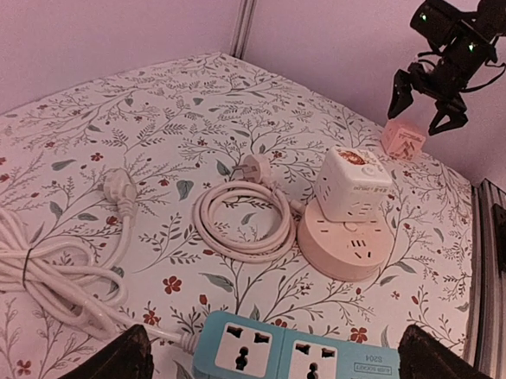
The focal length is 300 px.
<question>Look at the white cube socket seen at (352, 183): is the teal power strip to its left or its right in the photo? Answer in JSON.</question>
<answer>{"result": "left"}</answer>
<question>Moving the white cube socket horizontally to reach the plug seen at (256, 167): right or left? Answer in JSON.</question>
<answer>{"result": "left"}</answer>
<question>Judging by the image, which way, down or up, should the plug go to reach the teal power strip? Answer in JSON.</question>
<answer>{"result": "down"}</answer>
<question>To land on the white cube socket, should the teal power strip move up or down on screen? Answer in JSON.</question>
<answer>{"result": "up"}</answer>
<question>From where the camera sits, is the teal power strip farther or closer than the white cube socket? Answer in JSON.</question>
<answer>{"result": "closer"}</answer>
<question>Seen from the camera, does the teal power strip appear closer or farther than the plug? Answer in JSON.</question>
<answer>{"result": "closer"}</answer>
